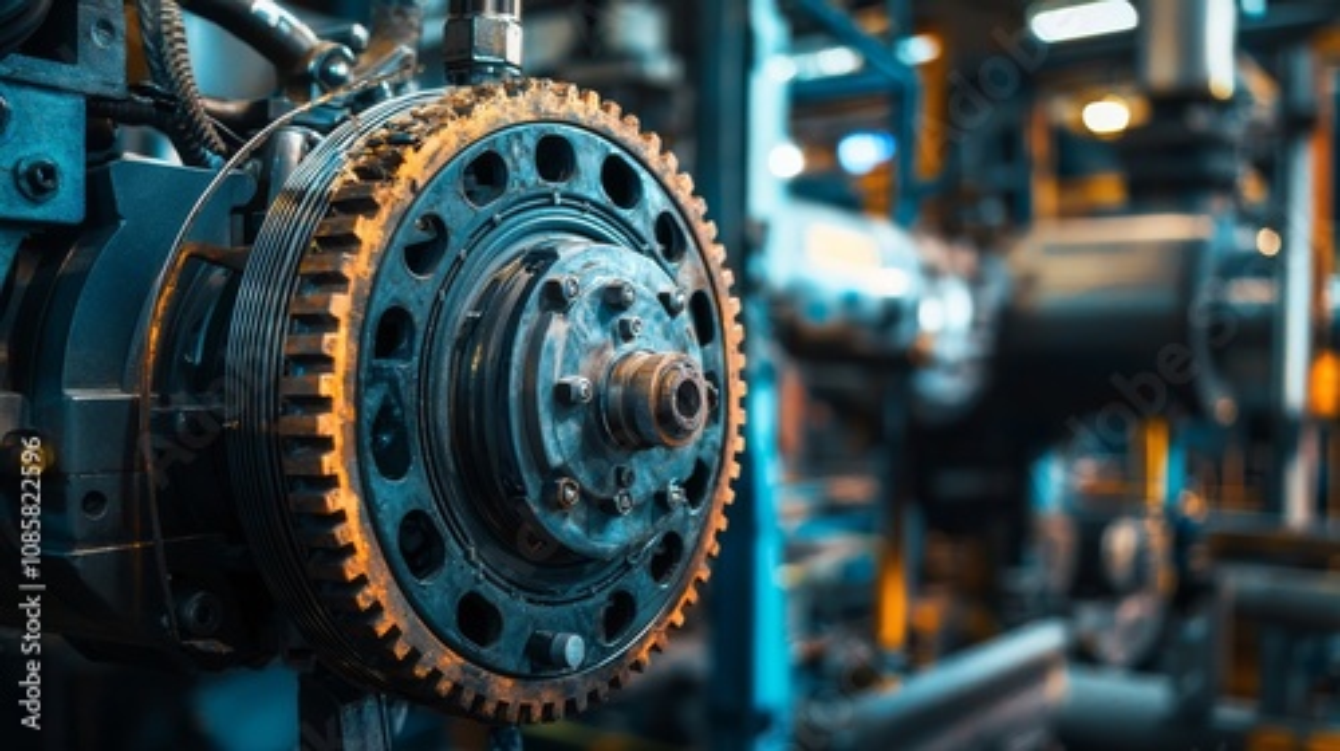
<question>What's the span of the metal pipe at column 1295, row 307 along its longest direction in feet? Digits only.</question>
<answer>3.6</answer>
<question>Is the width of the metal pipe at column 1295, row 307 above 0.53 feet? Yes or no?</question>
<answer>No.</answer>
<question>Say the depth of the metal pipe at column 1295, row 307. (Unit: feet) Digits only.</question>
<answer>13.9</answer>
